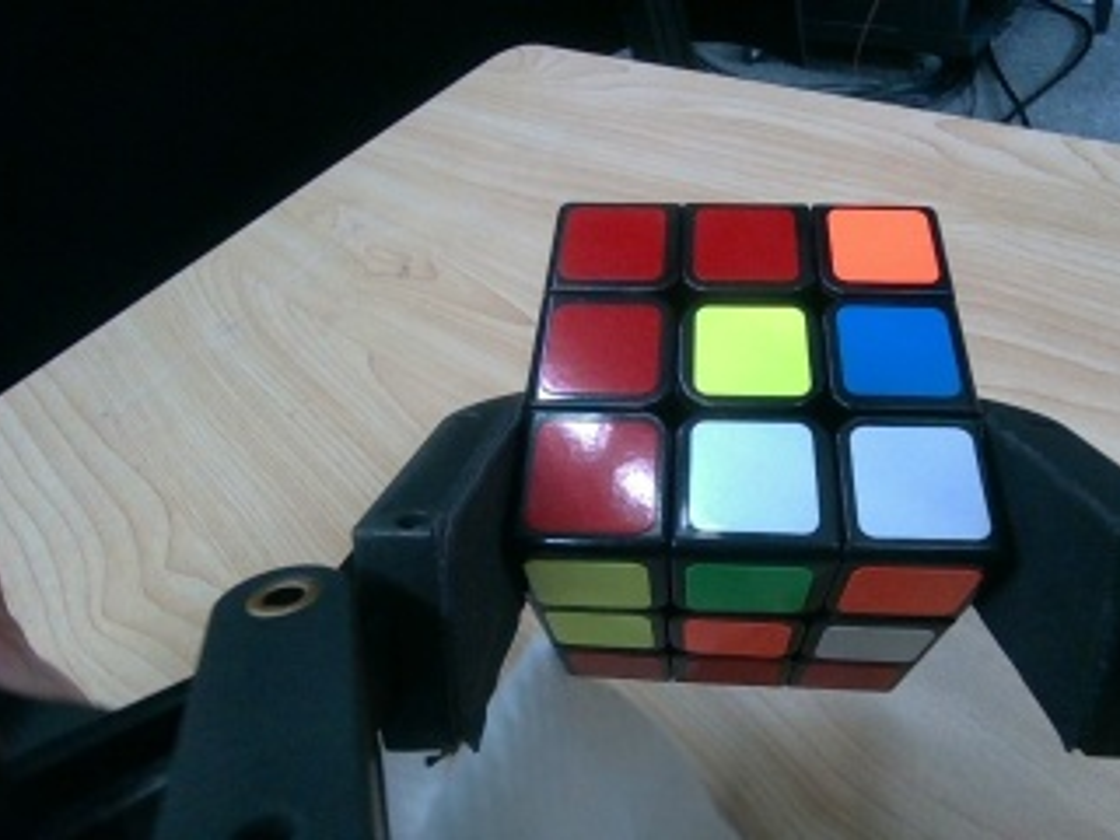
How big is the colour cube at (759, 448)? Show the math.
Physical size ≈ 6.4 cm
Opposite edges: (755, 682), (765, 207)
Size in the image = √((765 - 755)² + (682 - 207)²) = 475 px
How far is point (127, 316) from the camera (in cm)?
40.3
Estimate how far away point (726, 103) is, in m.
0.401
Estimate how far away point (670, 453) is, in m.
0.080
